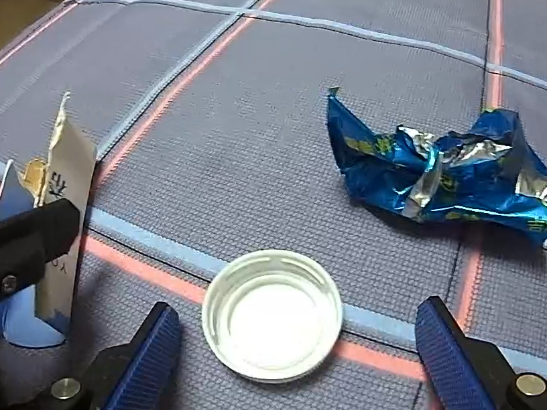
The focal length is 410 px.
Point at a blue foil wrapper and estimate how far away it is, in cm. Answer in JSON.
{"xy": [485, 173], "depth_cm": 13.0}
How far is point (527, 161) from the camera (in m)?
0.131
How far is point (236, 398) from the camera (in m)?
0.110
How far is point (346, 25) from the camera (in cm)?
23.0
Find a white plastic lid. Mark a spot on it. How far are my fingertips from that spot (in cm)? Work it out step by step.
Where the fingertips would meet: pixel (301, 311), depth ≈ 12.9 cm
White plastic lid: pixel (273, 306), depth ≈ 12.4 cm
Ahead = object depth - fingertip depth = 12.4 - 12.9 = -0.5 cm
Right of the fingertips ≈ -0.9 cm
Down from the fingertips ≈ -0.3 cm
Distance = √(ahead² + right² + down²) = √((-0.5)² + (-0.9)² + (-0.3)²) = 1.1 cm
